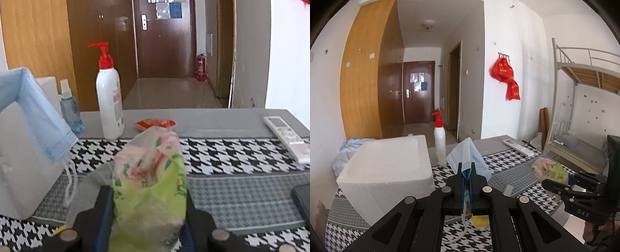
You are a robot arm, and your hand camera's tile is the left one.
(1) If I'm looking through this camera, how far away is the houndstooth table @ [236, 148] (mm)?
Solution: ~422 mm
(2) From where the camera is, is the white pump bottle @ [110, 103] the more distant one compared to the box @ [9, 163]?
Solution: yes
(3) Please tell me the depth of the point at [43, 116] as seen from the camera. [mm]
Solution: ~193 mm
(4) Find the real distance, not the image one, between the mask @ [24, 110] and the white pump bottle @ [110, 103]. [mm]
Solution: ~249 mm
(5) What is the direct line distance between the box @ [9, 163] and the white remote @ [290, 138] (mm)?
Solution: ~483 mm
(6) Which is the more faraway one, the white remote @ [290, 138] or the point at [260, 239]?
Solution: the white remote @ [290, 138]
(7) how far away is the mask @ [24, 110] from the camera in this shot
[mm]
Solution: ~195 mm
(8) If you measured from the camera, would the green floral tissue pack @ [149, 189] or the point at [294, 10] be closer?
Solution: the green floral tissue pack @ [149, 189]
